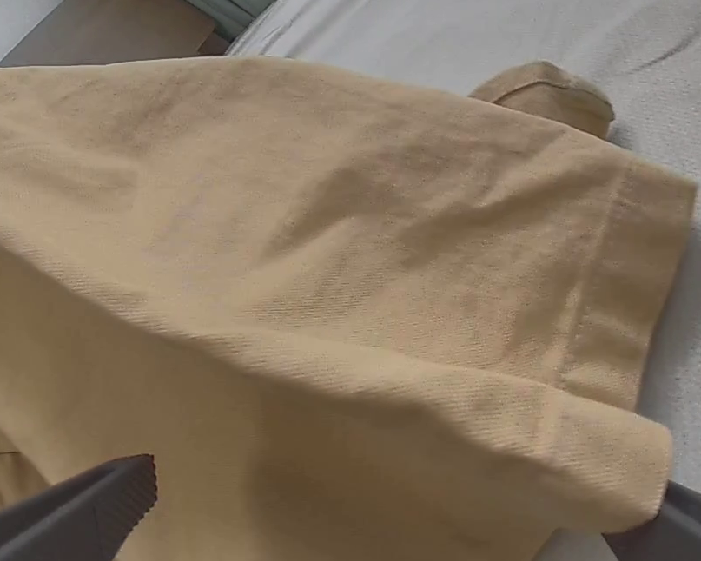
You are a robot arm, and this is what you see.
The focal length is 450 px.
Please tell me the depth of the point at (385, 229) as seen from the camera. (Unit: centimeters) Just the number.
12.3
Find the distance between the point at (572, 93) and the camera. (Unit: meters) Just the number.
0.132
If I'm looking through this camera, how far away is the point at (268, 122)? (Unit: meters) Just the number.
0.151
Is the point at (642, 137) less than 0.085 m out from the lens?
no
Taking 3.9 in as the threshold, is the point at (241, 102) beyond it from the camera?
yes
